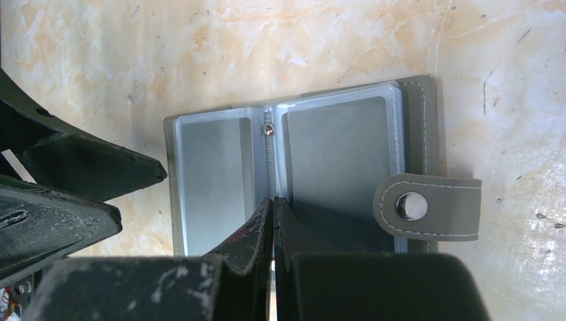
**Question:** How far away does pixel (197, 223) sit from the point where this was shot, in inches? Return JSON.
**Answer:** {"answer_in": 7}

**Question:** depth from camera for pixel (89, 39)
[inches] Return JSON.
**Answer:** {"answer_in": 10}

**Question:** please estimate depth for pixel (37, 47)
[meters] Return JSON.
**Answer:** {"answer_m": 0.30}

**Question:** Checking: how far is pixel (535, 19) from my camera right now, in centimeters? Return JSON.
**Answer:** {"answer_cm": 10}

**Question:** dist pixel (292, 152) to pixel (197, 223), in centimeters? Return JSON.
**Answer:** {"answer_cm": 8}

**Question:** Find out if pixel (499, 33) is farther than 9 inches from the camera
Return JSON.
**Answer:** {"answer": false}

